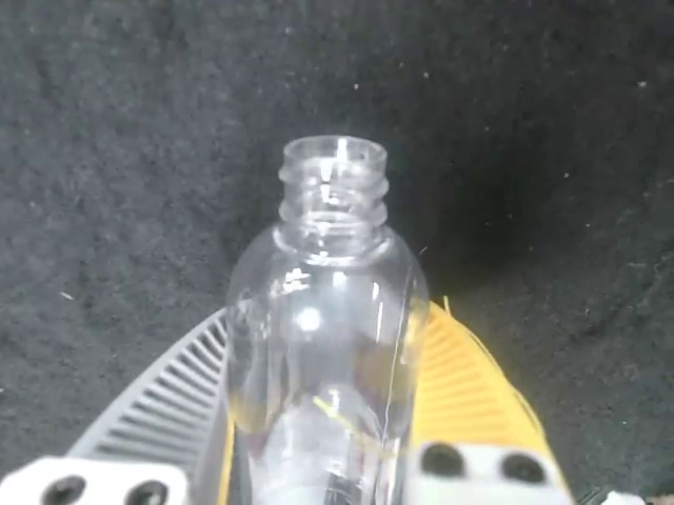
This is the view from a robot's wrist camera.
Input: What's the distance from my viewpoint to the spot at (x=178, y=29)? (Unit: m) Roughly is fine. Reply in plain English.
Output: From the viewpoint of this photo, the spot at (x=178, y=29) is 0.10 m away.
Input: distance from camera to the spot at (x=413, y=164)? (Unit: m) Roughly is fine. Reply in plain English.
Output: From the viewpoint of this photo, the spot at (x=413, y=164) is 0.11 m away.
Input: What distance is the spot at (x=523, y=175) from the camera at? (Unit: m) Roughly is fine. Reply in plain English.
Output: The estimated depth of the spot at (x=523, y=175) from the camera is 0.11 m.
Input: How far away does the spot at (x=513, y=75) sit from the point where this was shot? (Unit: m) Roughly is fine. Reply in plain English.
Output: From the lens, the spot at (x=513, y=75) is about 0.10 m away.
Input: Tell me how far into the scene the spot at (x=547, y=180) sits, measured from the camera. (Unit: m) Roughly is fine. Reply in plain English.
Output: Relative to the camera, the spot at (x=547, y=180) sits at a depth of 0.11 m.
Input: Can you tell me whether the spot at (x=273, y=93) or the spot at (x=531, y=277) is closer to the camera? Reply in plain English.
Output: When the spot at (x=273, y=93) and the spot at (x=531, y=277) are compared by distance to the camera, the closer is the spot at (x=273, y=93).
Input: How far from the spot at (x=273, y=93) is the spot at (x=178, y=29)? (Unit: m) Roughly is fine. Reply in plain English.
Output: The segment joining the spot at (x=178, y=29) and the spot at (x=273, y=93) has a length of 0.02 m.
